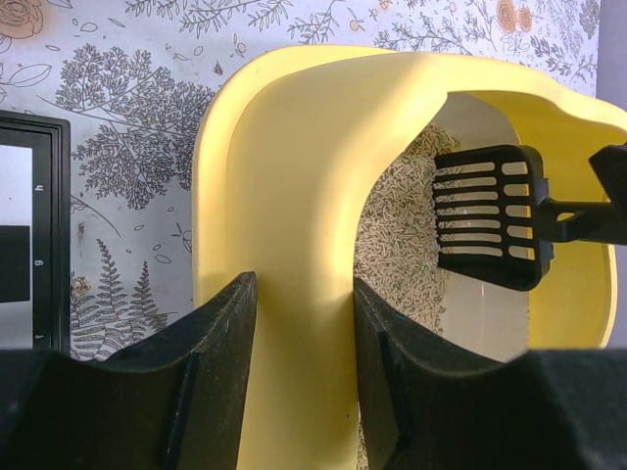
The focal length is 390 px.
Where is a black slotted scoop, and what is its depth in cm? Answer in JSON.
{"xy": [500, 222], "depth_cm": 28.1}
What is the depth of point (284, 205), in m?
0.13
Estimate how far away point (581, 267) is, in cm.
27.1
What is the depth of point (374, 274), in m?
0.30
